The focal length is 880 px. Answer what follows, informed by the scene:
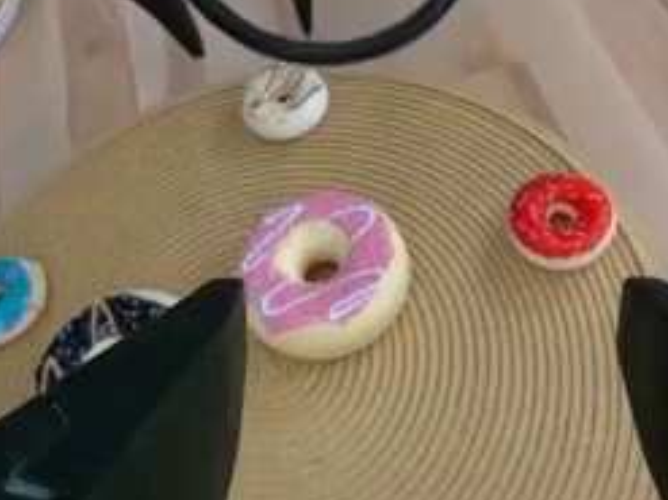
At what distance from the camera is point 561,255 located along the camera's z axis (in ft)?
1.306

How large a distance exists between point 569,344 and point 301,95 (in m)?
0.191

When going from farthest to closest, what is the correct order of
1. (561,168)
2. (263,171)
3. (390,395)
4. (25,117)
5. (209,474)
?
(25,117)
(263,171)
(561,168)
(390,395)
(209,474)

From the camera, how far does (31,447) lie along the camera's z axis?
0.068 meters

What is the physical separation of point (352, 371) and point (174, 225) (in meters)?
0.130

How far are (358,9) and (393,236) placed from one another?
0.186 metres

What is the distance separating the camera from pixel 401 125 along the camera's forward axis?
1.552ft

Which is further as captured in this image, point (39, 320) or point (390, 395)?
point (39, 320)

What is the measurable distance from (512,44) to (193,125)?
7.37 inches

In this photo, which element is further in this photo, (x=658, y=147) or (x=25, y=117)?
(x=25, y=117)

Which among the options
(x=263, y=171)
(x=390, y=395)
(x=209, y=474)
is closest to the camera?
(x=209, y=474)

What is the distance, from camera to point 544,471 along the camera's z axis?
36.5cm

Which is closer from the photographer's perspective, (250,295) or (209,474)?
(209,474)

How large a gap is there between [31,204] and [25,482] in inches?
17.99

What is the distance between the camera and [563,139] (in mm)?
451

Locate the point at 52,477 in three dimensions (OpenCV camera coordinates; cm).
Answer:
(-1.9, 1.6, 6.3)

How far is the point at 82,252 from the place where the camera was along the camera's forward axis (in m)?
0.468

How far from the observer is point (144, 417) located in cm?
7.2

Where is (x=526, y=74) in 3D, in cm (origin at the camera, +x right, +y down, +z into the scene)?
(10.6, -9.7, 47.8)

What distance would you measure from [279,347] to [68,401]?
324 mm

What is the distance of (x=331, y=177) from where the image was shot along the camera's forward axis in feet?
1.521

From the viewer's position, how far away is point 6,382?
17.16 inches

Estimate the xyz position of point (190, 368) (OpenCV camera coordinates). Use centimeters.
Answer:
(-1.3, 1.0, 8.1)
